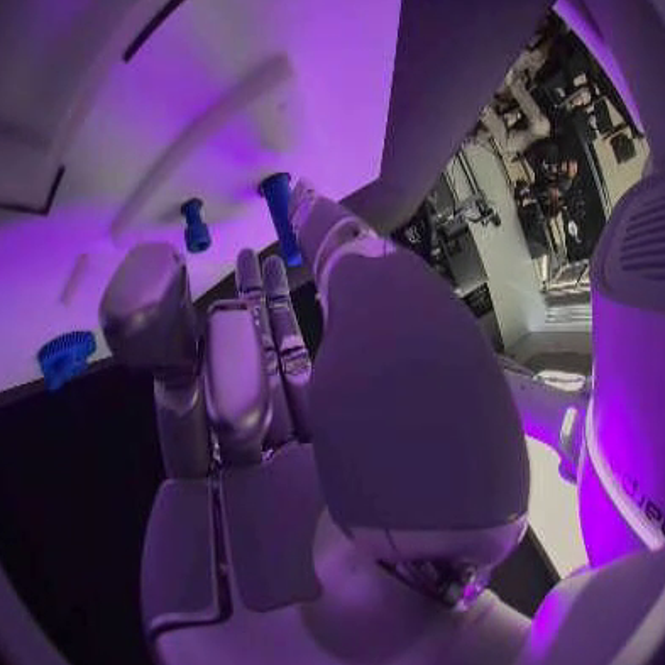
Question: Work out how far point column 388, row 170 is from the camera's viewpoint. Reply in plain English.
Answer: Approximately 8.0 inches.

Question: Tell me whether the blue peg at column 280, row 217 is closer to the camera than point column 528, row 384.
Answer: Yes

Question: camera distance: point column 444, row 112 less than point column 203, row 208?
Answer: No

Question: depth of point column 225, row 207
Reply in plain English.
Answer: Its depth is about 4.6 inches.

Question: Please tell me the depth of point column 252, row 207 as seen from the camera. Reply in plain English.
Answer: Roughly 5.4 inches from the viewpoint.

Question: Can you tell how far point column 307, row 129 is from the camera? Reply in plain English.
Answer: About 3.9 inches from the camera.

